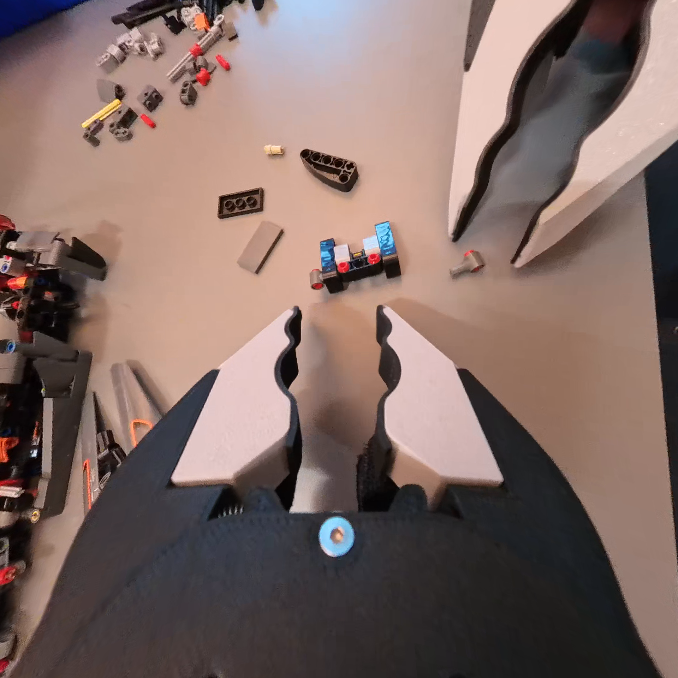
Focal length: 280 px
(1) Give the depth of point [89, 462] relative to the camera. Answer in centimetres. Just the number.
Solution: 16.7
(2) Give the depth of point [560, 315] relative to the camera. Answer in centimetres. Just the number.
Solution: 13.3
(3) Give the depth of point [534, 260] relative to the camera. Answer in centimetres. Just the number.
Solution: 14.1
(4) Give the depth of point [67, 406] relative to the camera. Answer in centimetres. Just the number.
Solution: 18.1
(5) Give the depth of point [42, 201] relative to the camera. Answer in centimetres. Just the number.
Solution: 24.2
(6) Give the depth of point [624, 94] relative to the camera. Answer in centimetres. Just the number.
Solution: 8.8
